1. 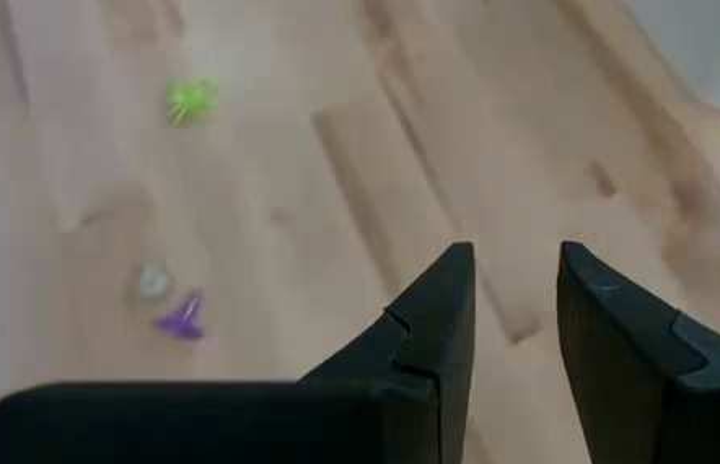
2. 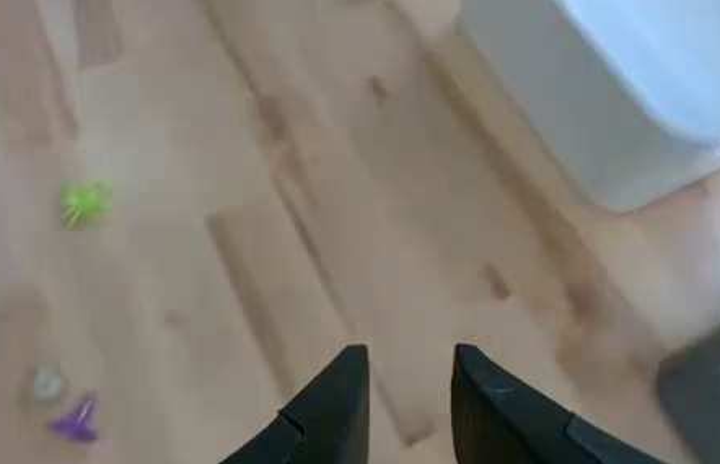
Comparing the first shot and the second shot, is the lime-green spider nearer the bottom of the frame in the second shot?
yes
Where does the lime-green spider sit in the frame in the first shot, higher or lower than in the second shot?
higher
